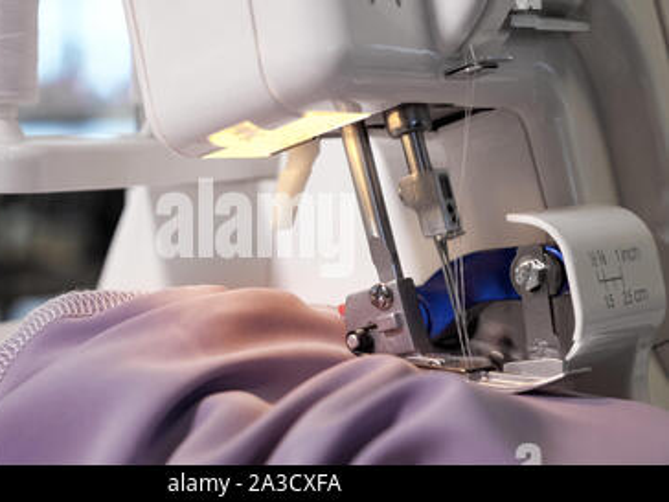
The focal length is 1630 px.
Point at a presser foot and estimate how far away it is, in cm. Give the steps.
Location: (506, 374)
Opposite edges: (405, 359), (589, 370)
Apparent size = sqrt((589 - 405)**2 + (370 - 359)**2) = 184 px
Physical size ~ 5.8 cm
Distance = focal length * physical size / apparent size = 1630 * 5.8 / 184 = 51.4 cm
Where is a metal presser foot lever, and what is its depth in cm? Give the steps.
Location: (392, 291)
Opposite edges: (357, 124), (392, 353)
Apparent size = sqrt((392 - 357)**2 + (353 - 124)**2) = 232 px
Physical size ~ 7.4 cm
Distance = focal length * physical size / apparent size = 1630 * 7.4 / 232 = 52.0 cm
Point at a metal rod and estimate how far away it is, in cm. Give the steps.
Location: (372, 203)
Opposite edges: (351, 124), (390, 280)
Apparent size = sqrt((390 - 351)**2 + (280 - 124)**2) = 161 px
Physical size ~ 5.2 cm
Distance = focal length * physical size / apparent size = 1630 * 5.2 / 161 = 52.6 cm
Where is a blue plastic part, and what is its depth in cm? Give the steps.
Location: (476, 285)
Opposite edges: (423, 311), (552, 247)
Apparent size = sqrt((552 - 423)**2 + (311 - 247)**2) = 144 px
Physical size ~ 4.8 cm
Distance = focal length * physical size / apparent size = 1630 * 4.8 / 144 = 54.3 cm
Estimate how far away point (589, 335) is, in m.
0.50
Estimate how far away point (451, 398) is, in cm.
43.3
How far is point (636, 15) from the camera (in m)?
0.54
